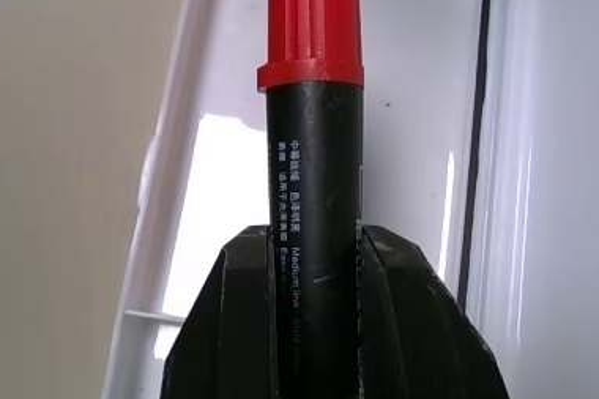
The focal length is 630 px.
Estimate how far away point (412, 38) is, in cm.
17.3
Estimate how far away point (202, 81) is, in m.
0.176
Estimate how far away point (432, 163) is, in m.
0.165
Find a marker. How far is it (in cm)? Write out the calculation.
Pixel: (314, 68)
Edge pixels: (272, 220), (359, 220)
Size in pixels = 359 - 272 = 87 px
Real size ≈ 1.5 cm
Distance from the camera = focal length * real size / size in pixels = 630 * 1.5 / 87 = 10.9 cm
